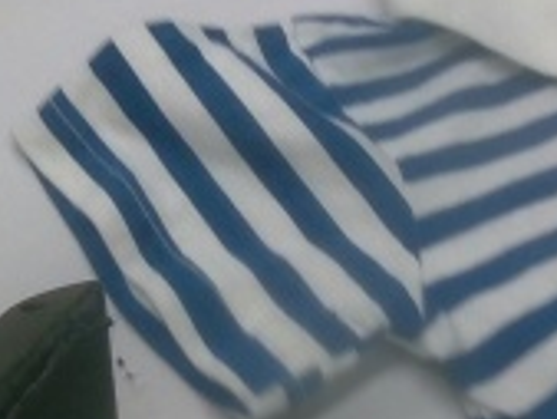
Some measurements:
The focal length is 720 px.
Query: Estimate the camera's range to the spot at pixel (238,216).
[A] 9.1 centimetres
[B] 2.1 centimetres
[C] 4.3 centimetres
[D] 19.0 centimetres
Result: D
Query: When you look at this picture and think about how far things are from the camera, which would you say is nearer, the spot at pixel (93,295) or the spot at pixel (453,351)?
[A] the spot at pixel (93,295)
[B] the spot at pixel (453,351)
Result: A
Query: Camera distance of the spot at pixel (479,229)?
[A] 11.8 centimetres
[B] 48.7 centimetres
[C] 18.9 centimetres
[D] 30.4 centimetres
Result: C
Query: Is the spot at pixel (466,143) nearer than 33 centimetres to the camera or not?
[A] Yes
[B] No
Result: A
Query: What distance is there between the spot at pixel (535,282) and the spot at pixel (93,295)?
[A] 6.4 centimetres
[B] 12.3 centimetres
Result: B
